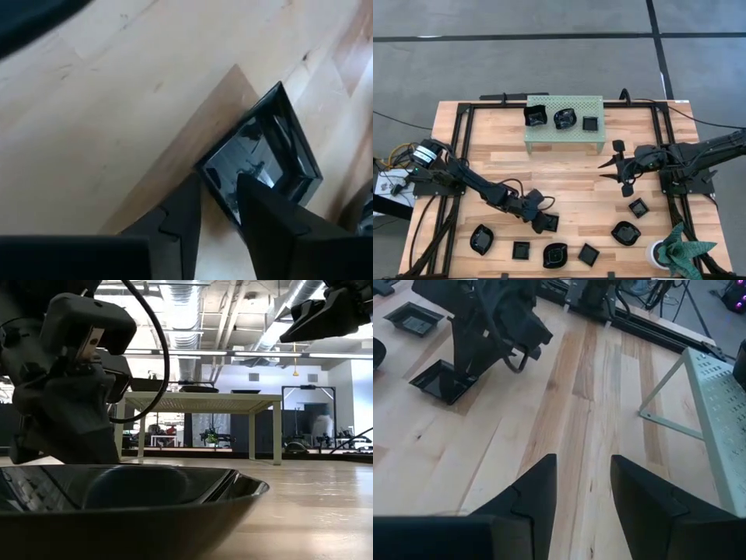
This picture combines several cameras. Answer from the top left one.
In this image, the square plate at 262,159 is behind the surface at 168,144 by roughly 2.0 cm.
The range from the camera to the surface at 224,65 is 11.7 cm.
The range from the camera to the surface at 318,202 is 15.9 cm.
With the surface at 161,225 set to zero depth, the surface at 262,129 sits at 5.9 cm.
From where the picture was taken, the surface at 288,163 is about 13.3 cm away.
